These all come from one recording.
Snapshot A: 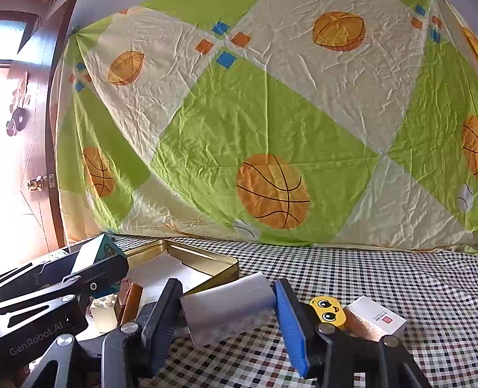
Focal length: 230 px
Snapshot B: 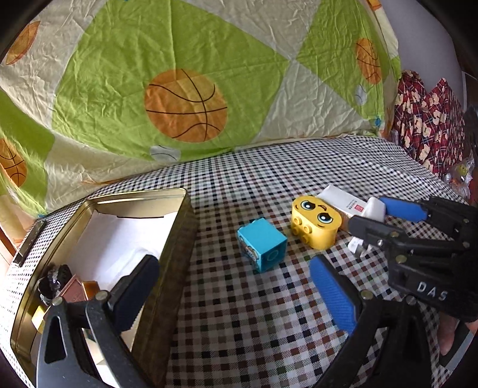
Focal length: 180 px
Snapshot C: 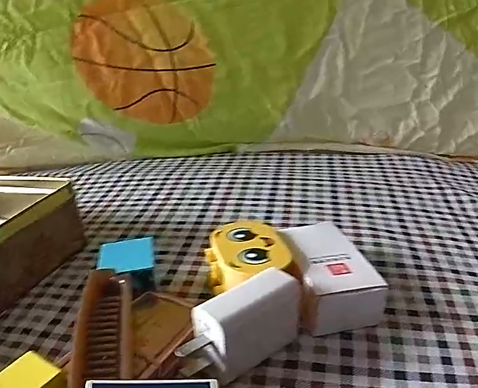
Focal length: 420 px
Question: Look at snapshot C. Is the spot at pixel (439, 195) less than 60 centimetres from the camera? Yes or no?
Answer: Yes

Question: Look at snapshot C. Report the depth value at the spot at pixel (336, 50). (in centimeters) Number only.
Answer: 42.6

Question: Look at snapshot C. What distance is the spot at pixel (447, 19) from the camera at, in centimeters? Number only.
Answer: 40.1

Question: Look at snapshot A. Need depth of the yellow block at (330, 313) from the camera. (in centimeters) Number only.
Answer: 21.5

